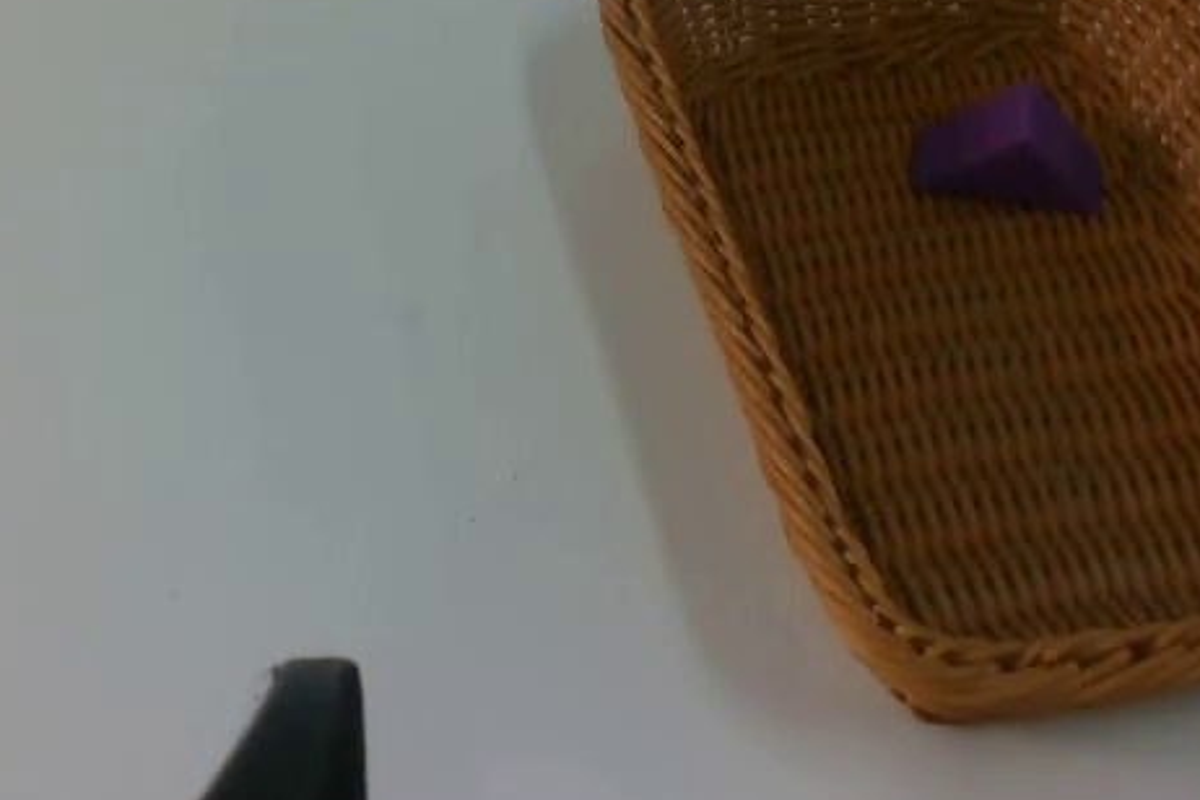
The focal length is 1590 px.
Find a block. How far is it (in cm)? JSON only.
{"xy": [1003, 154], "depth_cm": 51.3}
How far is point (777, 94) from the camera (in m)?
0.572
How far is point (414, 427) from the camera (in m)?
0.493
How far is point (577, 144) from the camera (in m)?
0.572
